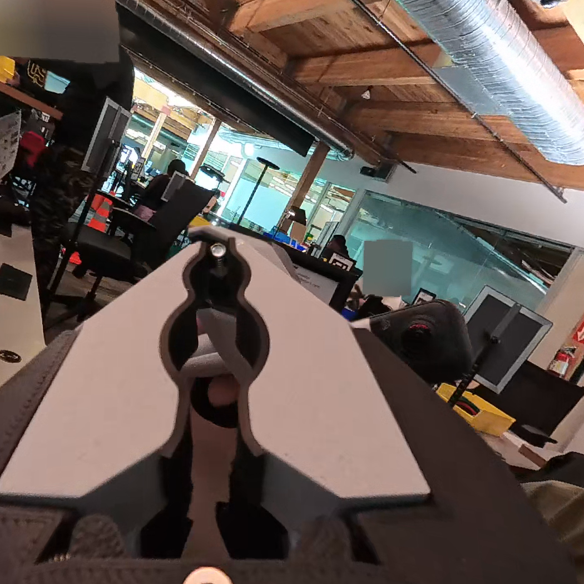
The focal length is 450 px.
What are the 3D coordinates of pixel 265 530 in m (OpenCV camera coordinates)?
(-0.025, 0.181, 0.344)

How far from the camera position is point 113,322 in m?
0.093

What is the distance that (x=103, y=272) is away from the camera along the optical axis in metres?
2.243

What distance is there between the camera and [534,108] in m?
3.504

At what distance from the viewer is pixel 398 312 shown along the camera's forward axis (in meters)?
0.278

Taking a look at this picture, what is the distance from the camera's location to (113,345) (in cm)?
8.7

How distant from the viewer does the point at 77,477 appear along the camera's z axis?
0.063 m

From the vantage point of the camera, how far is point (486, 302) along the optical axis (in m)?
1.757

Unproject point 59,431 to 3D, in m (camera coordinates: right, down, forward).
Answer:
(-0.039, 0.023, 0.069)

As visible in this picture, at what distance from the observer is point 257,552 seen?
0.352 m

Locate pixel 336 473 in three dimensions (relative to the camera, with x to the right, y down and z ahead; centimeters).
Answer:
(0.6, 2.7, 6.9)

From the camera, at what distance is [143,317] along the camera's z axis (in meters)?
0.095
